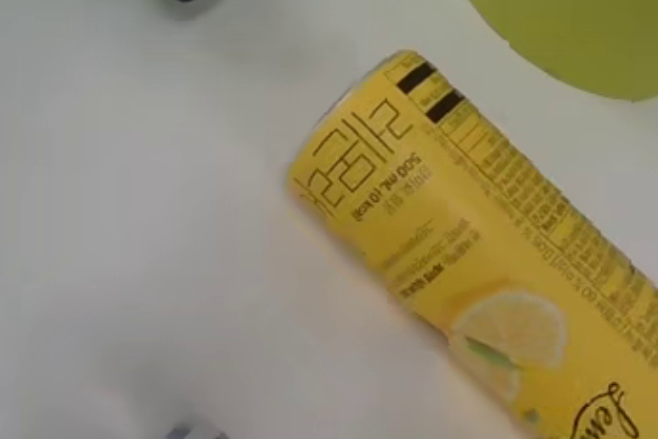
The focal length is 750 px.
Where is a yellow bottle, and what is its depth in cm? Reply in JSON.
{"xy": [514, 275], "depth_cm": 23.3}
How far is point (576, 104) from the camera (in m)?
0.349
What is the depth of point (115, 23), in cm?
29.6
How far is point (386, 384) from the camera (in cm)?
27.4
